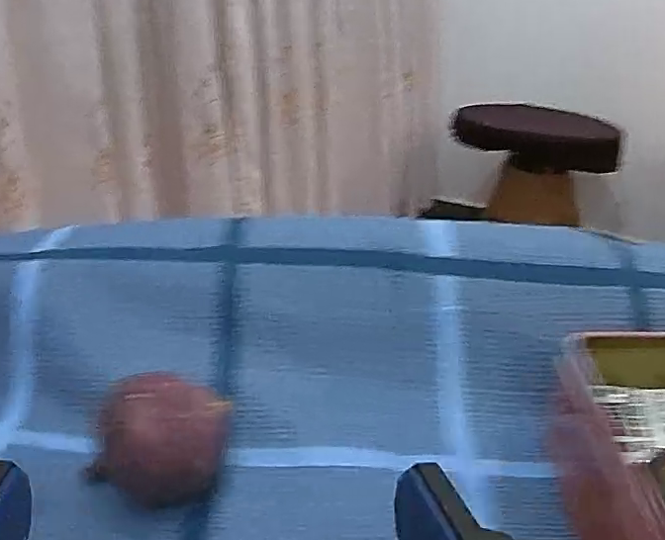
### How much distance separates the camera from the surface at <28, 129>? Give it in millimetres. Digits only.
996

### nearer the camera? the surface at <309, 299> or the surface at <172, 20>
surface at <309, 299>

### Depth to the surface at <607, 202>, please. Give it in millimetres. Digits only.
2396

